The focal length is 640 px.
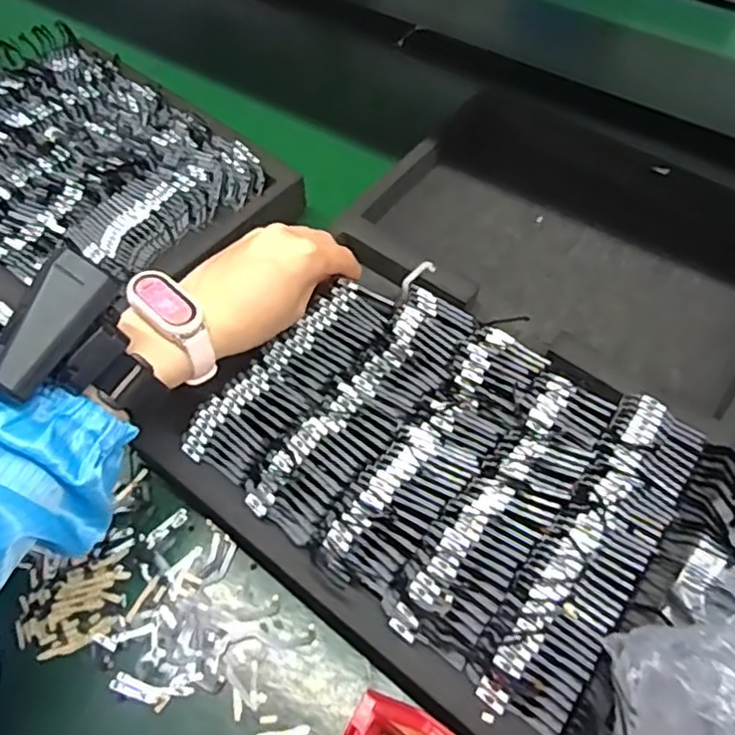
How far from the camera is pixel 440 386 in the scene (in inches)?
15.99

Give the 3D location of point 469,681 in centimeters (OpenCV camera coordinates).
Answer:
(4.8, 14.6, 31.9)

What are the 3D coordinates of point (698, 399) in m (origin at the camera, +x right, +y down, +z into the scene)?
(0.210, 0.018, 0.418)

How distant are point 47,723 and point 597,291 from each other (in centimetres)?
42.9

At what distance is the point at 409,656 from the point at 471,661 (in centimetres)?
3.0

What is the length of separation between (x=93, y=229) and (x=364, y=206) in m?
0.201

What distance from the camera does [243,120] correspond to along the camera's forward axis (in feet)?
3.212

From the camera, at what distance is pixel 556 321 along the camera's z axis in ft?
1.499

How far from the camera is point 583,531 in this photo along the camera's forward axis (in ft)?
1.141

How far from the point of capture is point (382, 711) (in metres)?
0.310

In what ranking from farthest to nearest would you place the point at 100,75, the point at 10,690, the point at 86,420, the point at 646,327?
the point at 100,75 > the point at 646,327 > the point at 10,690 > the point at 86,420

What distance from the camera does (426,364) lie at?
409 millimetres

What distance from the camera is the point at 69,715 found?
337 mm

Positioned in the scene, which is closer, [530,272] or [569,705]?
[569,705]

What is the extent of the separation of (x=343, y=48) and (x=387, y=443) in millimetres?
1151

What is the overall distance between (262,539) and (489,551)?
0.119 m

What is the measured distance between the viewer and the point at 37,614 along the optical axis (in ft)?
1.177

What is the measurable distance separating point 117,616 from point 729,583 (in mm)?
322

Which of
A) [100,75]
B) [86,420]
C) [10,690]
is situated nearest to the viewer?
[86,420]

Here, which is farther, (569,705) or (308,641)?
(308,641)

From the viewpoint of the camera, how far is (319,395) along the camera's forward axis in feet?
1.308

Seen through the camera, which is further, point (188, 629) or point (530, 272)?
point (530, 272)

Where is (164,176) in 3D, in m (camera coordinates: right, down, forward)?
(-0.158, -0.150, 0.486)
